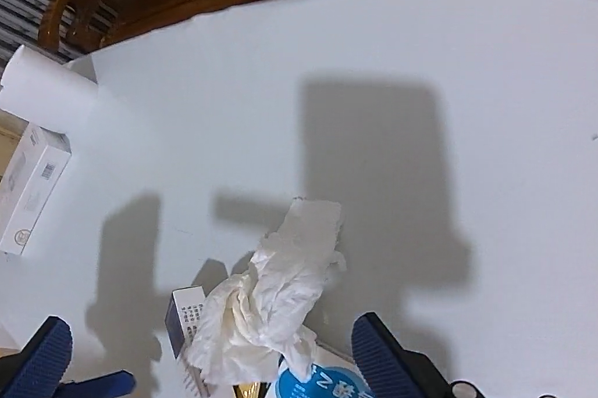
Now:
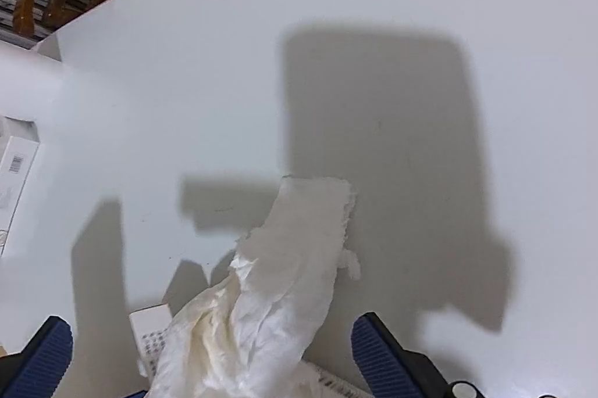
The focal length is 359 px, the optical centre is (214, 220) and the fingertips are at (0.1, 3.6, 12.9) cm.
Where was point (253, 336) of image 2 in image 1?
[271, 302]
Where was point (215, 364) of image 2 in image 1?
[240, 325]
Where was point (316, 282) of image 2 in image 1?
[315, 271]
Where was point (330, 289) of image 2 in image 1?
[324, 276]
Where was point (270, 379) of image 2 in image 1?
[283, 331]
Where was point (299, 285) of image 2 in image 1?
[303, 272]
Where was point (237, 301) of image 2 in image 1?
[258, 282]
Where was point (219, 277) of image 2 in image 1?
[240, 270]
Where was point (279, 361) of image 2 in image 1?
[289, 319]
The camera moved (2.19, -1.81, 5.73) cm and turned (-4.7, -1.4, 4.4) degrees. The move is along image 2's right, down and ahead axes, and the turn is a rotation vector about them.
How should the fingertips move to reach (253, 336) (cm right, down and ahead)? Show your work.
Match in image 1: (271, 302)
Lens distortion: small
Corrected for the turn = (271, 302) rotated by (4.7, 1.4, -4.4) degrees = (284, 267)
Disparity in y = 267 − 336 = -69 px
Pixels from centre = 267 − 220 = 47 px
Depth = (focal length × move down − pixels from centre × move ahead) ÷ disparity = (359 × (-1.81) − 47 × 5.73) ÷ (-69) = (-649.79 − 269.31) ÷ (-69) = -919.1 ÷ (-69) = 13.3 cm
Right of the camera ≈ 1.5 cm
Down from the camera ≈ 4.5 cm
Offset = (right, down, depth) − fingertips = (1.5, 4.5, 13.3) − (0.1, 3.6, 12.9) = (1.4, 0.9, 0.4) cm
Between the fingers? yes
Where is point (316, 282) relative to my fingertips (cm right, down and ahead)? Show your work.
Match in image 1: (315, 271)
Lens distortion: small
Corrected for the turn = (315, 271) rotated by (4.7, 1.4, -4.4) degrees = (326, 233)
Disparity in y = 233 − 282 = -49 px
Pixels from centre = 233 − 220 = 13 px
Depth = (focal length × move down − pixels from centre × move ahead) ÷ disparity = (359 × (-1.81) − 13 × 5.73) ÷ (-49) = (-649.79 − 74.49) ÷ (-49) = -724.28 ÷ (-49) = 14.8 cm
Right of the camera ≈ 4.4 cm
Down from the camera ≈ 2.6 cm
Offset = (right, down, depth) − fingertips = (4.4, 2.6, 14.8) − (0.1, 3.6, 12.9) = (4.3, -1.0, 1.9) cm
Between the fingers? no
